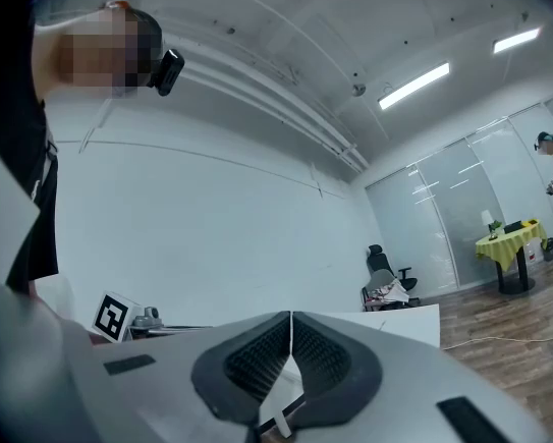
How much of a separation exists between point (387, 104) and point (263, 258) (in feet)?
7.75

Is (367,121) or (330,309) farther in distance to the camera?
(367,121)

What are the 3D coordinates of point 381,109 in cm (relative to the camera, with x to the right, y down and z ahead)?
(177.9, -203.2, 202.7)

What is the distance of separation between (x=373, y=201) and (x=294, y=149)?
5.775 ft

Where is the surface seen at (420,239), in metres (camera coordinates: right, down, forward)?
(2.337, 0.270, 1.880)

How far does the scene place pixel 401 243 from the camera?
2117mm

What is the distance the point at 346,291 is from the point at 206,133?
222.0cm

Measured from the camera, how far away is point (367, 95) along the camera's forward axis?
1.84 metres

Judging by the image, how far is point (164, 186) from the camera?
0.90 m

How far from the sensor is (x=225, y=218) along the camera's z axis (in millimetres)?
1089

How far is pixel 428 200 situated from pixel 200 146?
3.15 m

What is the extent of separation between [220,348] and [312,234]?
1.57m

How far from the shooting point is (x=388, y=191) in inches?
92.27

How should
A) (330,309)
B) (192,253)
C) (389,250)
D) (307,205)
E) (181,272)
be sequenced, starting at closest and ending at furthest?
(181,272) < (192,253) < (330,309) < (307,205) < (389,250)

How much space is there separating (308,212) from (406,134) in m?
2.51

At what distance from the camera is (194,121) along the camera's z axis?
1.22 m

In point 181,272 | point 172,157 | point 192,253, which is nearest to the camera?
point 181,272

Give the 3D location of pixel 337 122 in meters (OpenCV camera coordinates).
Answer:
(1.006, -1.723, 2.283)

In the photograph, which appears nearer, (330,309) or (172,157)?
(172,157)

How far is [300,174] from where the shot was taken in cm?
190.1

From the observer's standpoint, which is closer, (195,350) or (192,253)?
(195,350)

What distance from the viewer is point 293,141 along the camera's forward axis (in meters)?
2.16

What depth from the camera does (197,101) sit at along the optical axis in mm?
1334
